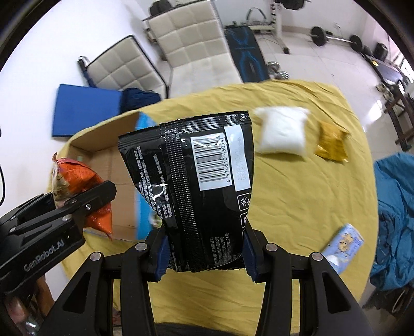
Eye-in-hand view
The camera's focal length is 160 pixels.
Can you tell me which is farther away, the white barcode label @ x=211, y=163 or the yellow packet @ x=332, y=143?
the yellow packet
How wide is the white barcode label @ x=211, y=163 where the fingers would close on it in centimeters? Round it. Don't use digits.
two centimetres
How far is it from the yellow packet @ x=332, y=143 over to the white barcode label @ x=211, y=163 in centimeters? Round it. Don't use digits.
thirty-one centimetres
